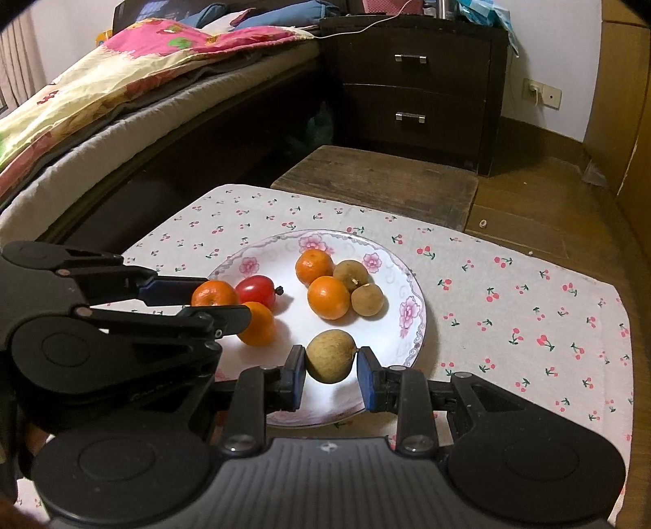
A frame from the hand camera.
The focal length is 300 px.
Depth of the point at (173, 103) from the viewer (millimetres)?
Answer:
About 396 mm from the camera.
does the point at (503, 174) sit further than 1200 mm away from the lens
Answer:
No.
From this vantage point, how far off is the point at (112, 292) (millimetres)?
Answer:
Looks like 142 mm.
How far off is the point at (197, 217) from whoever took this picture (millimetres)?
Answer:
Maybe 389 mm.
Figure out whether the point at (411, 431) or the point at (346, 161) is nearer the camera.
Answer:
Closer: the point at (411, 431)
How far apart are the point at (346, 161) and the point at (173, 103) in real space, point to point (millimetres)?
Answer:
Best guess: 315 mm.
Estimate the camera's range to the point at (456, 452). Give it in millimetres.
Answer:
That's 52 mm.
